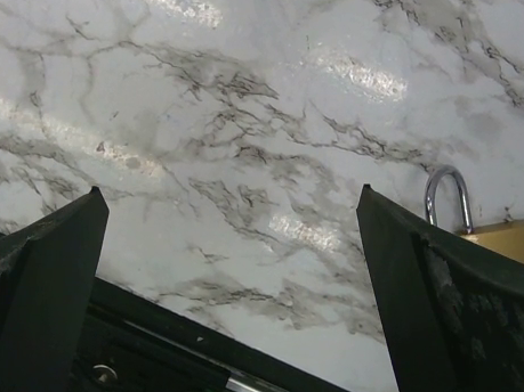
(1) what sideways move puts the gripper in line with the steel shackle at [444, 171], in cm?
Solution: Right: 15.3cm
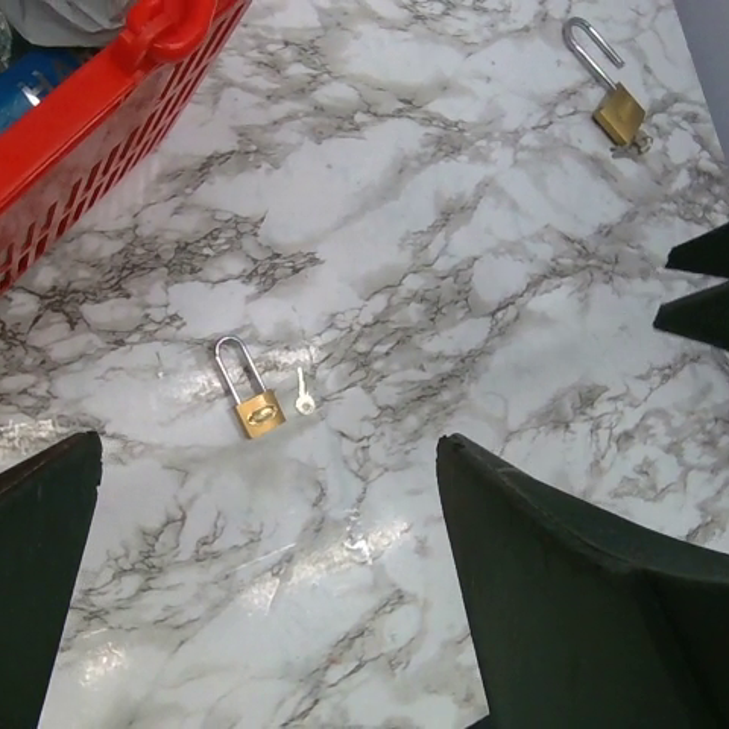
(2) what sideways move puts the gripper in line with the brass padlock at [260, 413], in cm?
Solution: Left: 1.6cm
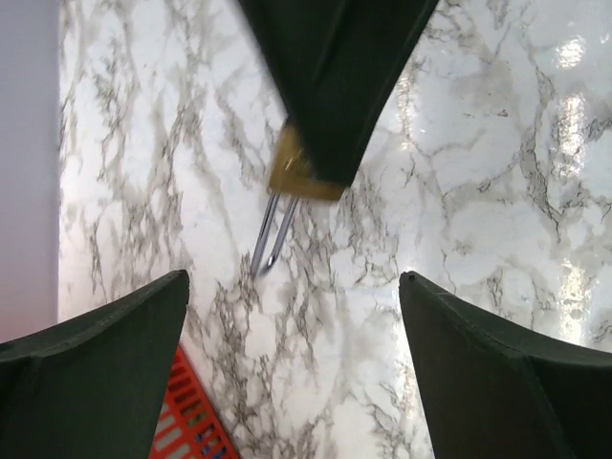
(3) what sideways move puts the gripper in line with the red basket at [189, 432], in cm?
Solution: Left: 12.3cm
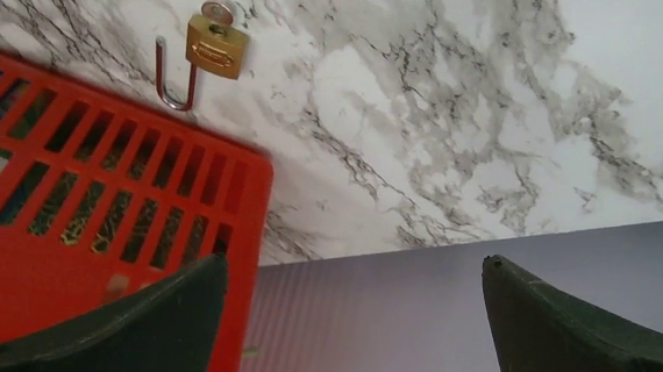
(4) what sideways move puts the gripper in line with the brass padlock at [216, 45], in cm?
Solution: Left: 7.5cm
